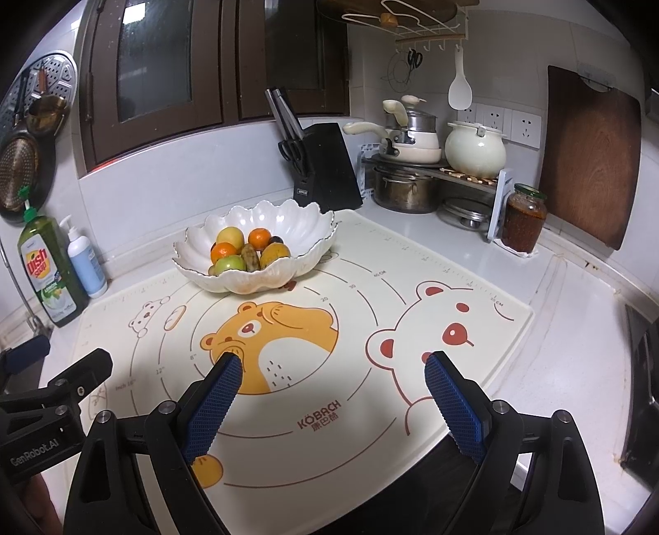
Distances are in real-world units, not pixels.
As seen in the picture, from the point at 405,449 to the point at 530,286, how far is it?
38.0 centimetres

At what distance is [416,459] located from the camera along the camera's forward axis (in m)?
0.172

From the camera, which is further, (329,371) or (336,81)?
(336,81)

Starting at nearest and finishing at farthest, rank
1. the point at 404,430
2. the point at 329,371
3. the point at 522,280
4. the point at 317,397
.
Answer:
the point at 404,430
the point at 317,397
the point at 329,371
the point at 522,280

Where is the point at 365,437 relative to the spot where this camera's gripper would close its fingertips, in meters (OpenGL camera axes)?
(0.027, -0.101, -0.066)

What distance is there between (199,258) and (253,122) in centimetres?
39.3

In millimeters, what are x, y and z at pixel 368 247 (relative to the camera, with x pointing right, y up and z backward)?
(68, 67, -477)

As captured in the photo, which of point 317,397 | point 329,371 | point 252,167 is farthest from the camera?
point 252,167

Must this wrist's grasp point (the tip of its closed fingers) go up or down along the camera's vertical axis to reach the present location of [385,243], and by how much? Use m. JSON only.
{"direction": "up", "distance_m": 0.114}

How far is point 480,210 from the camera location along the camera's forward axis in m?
0.527

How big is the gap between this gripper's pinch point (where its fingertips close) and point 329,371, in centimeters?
14.1

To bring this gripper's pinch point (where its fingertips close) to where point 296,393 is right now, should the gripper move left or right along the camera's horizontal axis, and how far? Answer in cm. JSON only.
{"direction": "left", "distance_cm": 3.7}

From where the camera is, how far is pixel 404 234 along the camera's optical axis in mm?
528

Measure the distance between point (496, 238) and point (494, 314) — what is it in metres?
0.284

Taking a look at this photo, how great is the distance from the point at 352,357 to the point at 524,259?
456 mm

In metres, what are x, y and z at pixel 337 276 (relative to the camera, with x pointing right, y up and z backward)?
(0.007, 0.010, -0.401)

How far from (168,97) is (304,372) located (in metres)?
0.655

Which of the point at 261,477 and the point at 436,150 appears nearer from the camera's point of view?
the point at 261,477

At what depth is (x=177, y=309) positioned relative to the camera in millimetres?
344

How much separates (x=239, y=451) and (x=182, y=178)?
1.745ft

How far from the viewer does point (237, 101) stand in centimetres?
48.5

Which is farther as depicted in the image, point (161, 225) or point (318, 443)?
point (161, 225)

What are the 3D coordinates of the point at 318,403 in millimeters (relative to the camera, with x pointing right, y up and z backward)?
(-14, -116, -227)

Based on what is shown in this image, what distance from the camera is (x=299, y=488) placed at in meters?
0.156

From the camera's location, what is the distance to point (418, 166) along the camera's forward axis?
55.2cm

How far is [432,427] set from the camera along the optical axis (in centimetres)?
19.6

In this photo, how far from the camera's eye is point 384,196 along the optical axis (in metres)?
0.646
